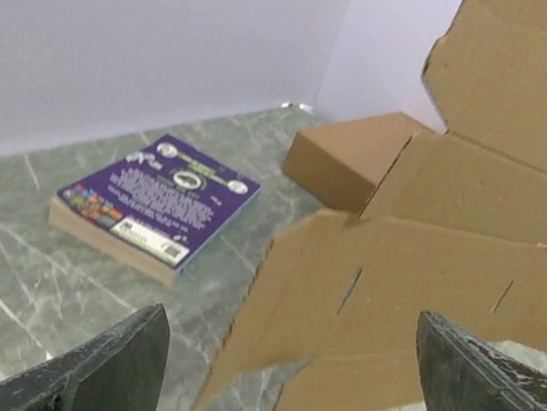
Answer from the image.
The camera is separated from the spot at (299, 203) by 659 mm.
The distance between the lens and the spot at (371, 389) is 320 mm.
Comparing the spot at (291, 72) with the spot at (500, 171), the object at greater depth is the spot at (291, 72).
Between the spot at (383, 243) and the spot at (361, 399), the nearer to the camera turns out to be the spot at (383, 243).
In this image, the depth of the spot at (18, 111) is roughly 578 mm.
